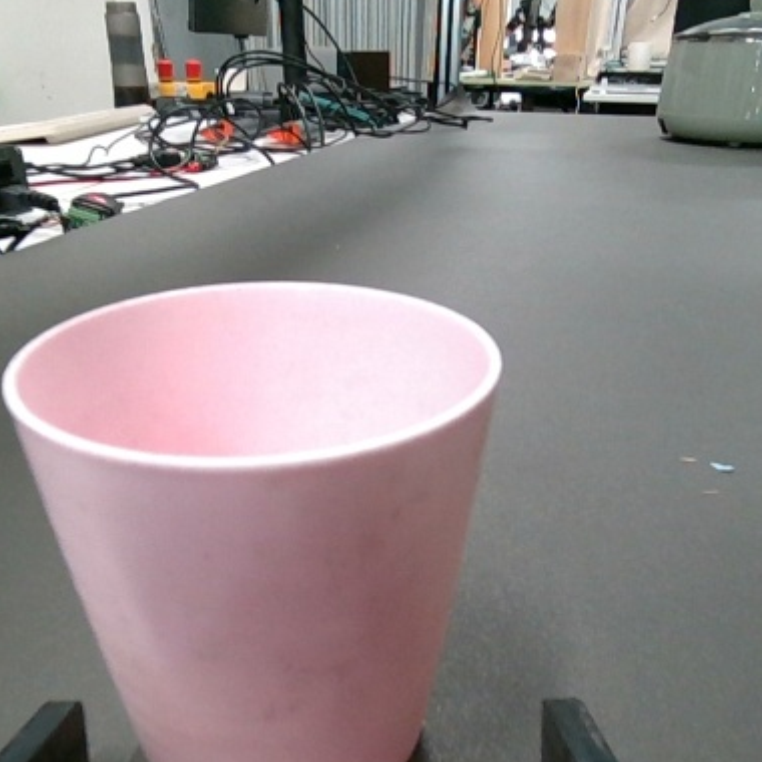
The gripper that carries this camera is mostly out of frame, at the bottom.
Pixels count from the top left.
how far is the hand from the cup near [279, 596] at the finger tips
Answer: 7.7 cm
